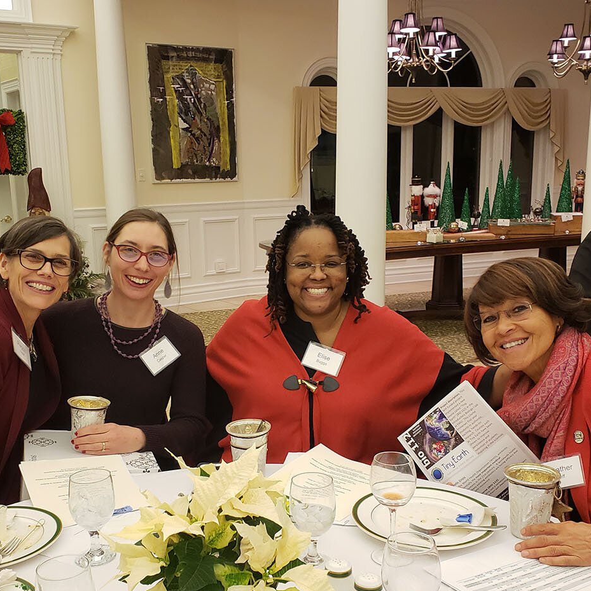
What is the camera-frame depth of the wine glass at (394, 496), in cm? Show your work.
Edge pixels: (382, 452), (382, 561)
True size across the view ≈ 22.3 cm
Apparent size = 561 − 452 = 109 px
Focal length ≈ 690 px
Distance from the camera = focal length × true size ÷ apparent size = 690 × 22.3 ÷ 109 = 141.2 cm
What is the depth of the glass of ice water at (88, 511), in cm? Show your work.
Edge pixels: (91, 468), (91, 566)
True size across the view ≈ 18.3 cm
Apparent size = 566 − 468 = 98 px
Distance from the camera = focal length × true size ÷ apparent size = 690 × 18.3 ÷ 98 = 128.8 cm
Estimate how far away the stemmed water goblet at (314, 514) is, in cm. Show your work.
Edge pixels: (311, 472), (311, 564)
True size across the view ≈ 16.6 cm
Apparent size = 564 − 472 = 92 px
Distance from the camera = focal length × true size ÷ apparent size = 690 × 16.6 ÷ 92 = 124.5 cm
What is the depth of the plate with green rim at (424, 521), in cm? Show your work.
Edge pixels: (353, 504), (495, 525)
True size across the view ≈ 31.3 cm
Apparent size = √((495 − 353)² + (525 − 504)²) = 144 px
Distance from the camera = focal length × true size ÷ apparent size = 690 × 31.3 ÷ 144 = 150.0 cm
